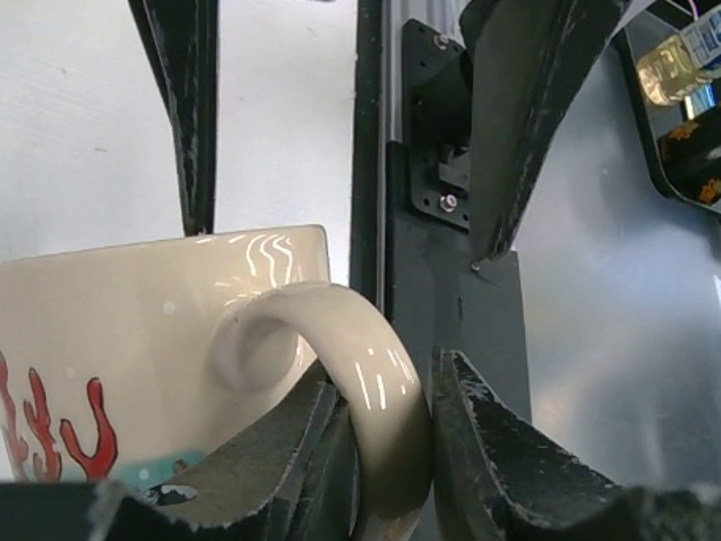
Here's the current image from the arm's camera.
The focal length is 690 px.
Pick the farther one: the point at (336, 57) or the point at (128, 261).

point at (336, 57)

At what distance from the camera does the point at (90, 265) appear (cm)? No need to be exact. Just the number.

15

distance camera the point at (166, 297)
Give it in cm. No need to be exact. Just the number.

15

